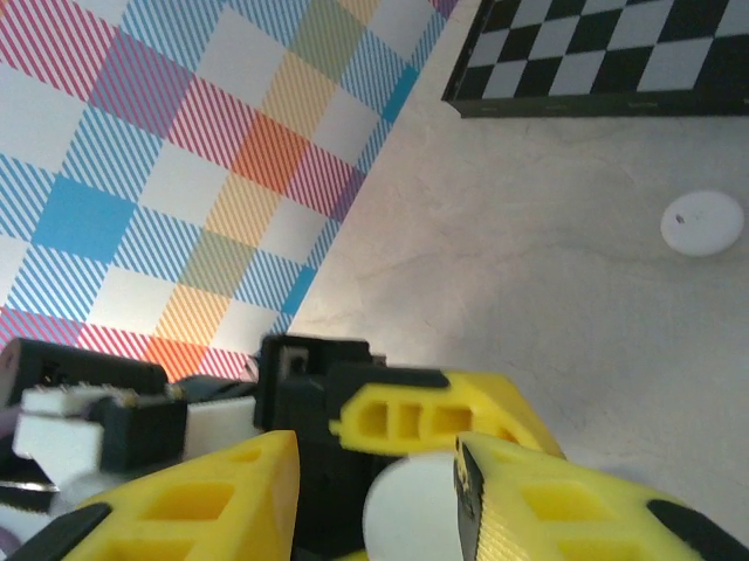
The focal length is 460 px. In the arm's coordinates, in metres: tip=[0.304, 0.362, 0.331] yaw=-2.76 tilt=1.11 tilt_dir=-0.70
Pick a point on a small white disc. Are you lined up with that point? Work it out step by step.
Small white disc: at (703, 222)
Where the gripper would land if lowered straight down: (706, 486)
Offset right in the image ≈ 0.051 m
Offset up in the image ≈ 0.169 m
Image right, in the arm's axes = (cos(yaw), sin(yaw)) = (cos(-2.76), sin(-2.76)) = (-0.928, -0.372)
Image up, in the arm's axes = (-sin(yaw), cos(yaw)) = (0.372, -0.928)
Move = offset right * image right + offset up * image up = 0.051 * (-0.928, -0.372) + 0.169 * (0.372, -0.928) = (0.016, -0.176) m
Goal = tip + move = (0.304, 0.362) + (0.016, -0.176) = (0.320, 0.186) m
Distance to move = sqrt(0.016^2 + (-0.176)^2) = 0.177 m
Lined up (within 0.02 m)? 0.177 >= 0.02, so no
